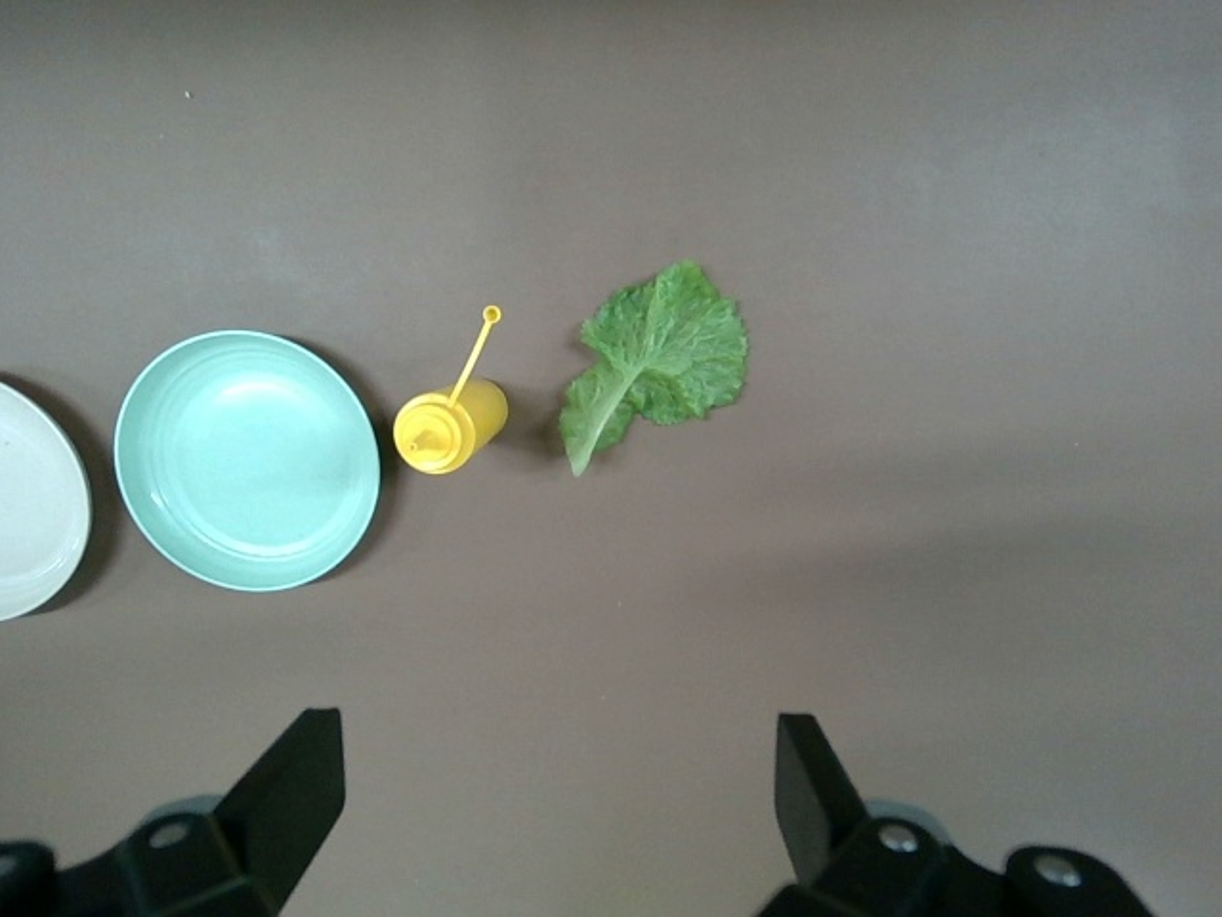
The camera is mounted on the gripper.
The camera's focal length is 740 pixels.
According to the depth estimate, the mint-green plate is 0.568 m from the camera.
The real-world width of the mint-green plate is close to 0.194 m.
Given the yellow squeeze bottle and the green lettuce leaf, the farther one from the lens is the green lettuce leaf.
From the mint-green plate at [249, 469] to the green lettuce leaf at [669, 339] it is 0.337 m.
